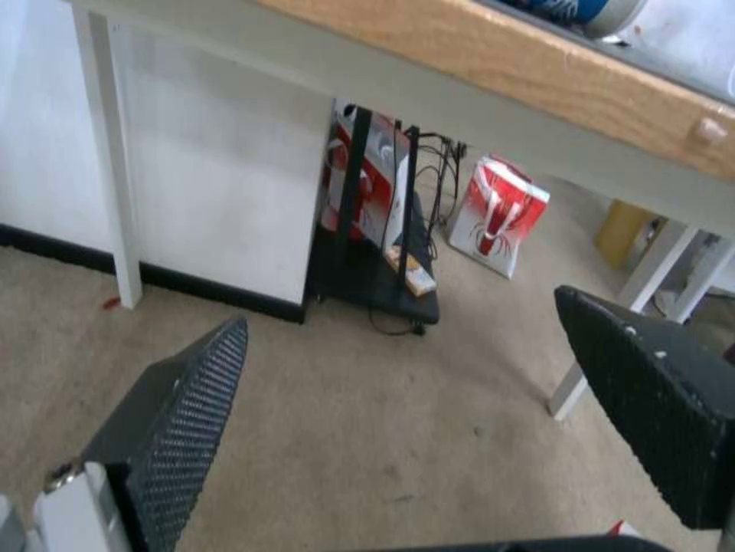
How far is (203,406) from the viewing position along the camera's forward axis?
8.8 cm

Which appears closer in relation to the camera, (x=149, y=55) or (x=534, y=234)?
(x=149, y=55)

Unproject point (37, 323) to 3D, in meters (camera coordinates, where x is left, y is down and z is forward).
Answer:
(0.756, 0.068, 0.840)

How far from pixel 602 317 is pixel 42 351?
1050 millimetres

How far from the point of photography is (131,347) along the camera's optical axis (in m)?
0.865

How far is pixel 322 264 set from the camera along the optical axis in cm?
113.3

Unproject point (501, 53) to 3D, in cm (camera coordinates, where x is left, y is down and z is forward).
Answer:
(-5.3, -6.9, 14.7)

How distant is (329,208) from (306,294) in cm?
26.5

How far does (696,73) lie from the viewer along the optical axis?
25.8 centimetres

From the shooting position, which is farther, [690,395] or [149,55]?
[149,55]

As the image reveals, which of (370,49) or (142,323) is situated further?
(142,323)

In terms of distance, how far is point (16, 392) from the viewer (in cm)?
73.4

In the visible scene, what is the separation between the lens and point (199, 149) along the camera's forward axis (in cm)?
83.6

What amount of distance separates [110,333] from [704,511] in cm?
105.0

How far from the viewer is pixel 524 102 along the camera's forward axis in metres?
0.154

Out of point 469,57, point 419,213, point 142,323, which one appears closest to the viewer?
point 469,57

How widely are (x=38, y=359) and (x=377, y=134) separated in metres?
0.913

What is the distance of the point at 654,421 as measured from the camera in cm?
7.8

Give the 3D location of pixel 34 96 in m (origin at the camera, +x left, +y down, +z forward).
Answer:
(0.721, -0.303, 0.792)

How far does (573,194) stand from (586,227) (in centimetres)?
40.8

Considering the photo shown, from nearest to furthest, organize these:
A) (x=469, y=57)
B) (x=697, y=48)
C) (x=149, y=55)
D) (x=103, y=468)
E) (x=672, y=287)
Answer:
(x=103, y=468) < (x=469, y=57) < (x=697, y=48) < (x=149, y=55) < (x=672, y=287)

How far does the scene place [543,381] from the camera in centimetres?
119.3

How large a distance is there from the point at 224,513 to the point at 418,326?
684 mm
